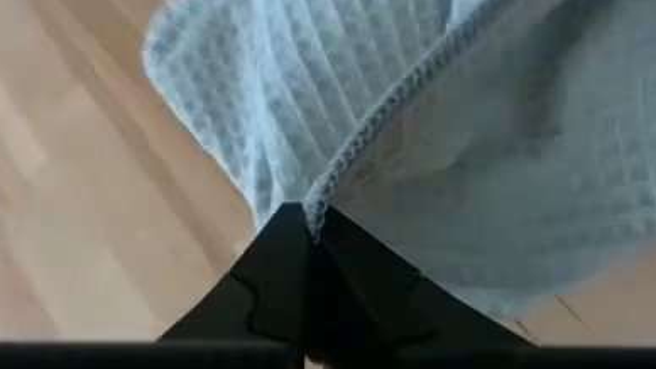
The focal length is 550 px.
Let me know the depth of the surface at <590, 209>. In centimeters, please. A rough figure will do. About 16 cm from the camera.
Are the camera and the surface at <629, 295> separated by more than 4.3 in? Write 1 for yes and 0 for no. 1
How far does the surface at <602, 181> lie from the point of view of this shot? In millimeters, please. About 159 mm from the camera.
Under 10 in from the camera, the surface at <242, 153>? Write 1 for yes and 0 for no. 1
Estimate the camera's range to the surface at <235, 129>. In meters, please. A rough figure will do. Approximately 0.19 m.
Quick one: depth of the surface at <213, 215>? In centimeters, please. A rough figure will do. Maybe 21 cm.
